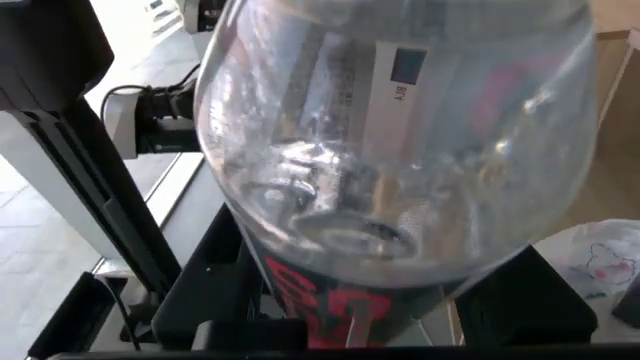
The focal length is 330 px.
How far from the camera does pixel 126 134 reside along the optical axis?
0.675 metres

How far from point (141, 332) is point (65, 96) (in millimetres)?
394

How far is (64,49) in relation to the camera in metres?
0.213

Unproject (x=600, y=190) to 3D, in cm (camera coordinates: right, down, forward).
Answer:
(57.0, 2.4, 65.6)

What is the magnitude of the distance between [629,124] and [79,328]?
1.187m

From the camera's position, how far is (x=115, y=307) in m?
0.518

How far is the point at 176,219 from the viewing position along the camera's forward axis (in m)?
2.506

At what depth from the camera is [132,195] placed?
0.322 m

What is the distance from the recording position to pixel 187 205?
2.613m

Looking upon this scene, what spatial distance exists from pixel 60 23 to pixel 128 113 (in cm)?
49.5

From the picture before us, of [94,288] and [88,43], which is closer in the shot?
[88,43]

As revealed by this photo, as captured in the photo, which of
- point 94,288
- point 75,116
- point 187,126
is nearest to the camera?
point 75,116

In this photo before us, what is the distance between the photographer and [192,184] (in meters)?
2.842

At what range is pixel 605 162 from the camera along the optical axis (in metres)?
0.707

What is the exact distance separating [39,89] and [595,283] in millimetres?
755

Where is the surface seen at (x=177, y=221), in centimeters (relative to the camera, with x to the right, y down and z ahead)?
(-107.9, 32.5, 248.1)

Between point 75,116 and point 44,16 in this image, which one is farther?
point 75,116

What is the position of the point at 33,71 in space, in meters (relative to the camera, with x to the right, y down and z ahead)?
(-0.189, -0.071, 0.214)

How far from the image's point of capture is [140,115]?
660mm

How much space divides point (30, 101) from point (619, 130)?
1048mm

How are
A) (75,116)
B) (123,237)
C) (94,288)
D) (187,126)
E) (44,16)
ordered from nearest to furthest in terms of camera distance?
1. (44,16)
2. (75,116)
3. (123,237)
4. (94,288)
5. (187,126)

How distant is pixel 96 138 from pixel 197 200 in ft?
8.226
